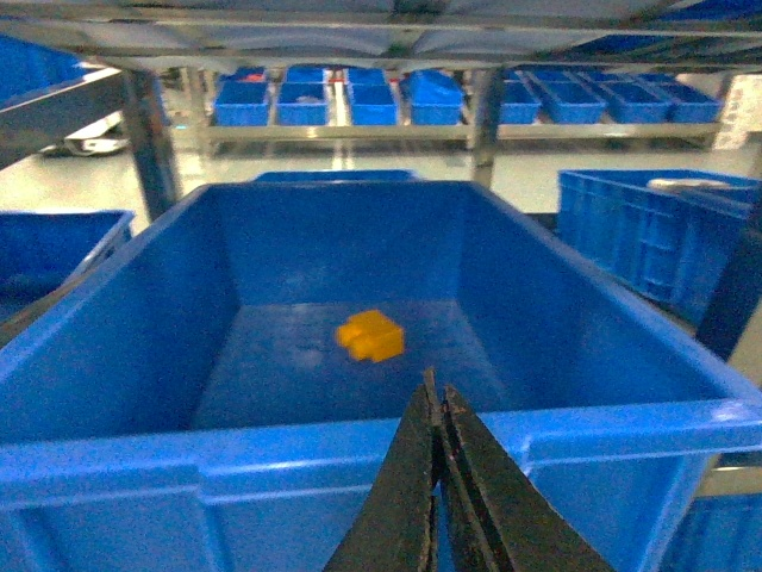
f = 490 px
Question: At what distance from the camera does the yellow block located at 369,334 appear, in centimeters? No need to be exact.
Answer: 55 cm

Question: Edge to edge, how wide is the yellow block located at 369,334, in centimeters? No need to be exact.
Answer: 8 cm

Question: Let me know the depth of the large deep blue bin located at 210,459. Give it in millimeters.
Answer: 169 mm

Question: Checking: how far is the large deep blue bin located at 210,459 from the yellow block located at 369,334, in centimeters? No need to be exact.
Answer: 39 cm

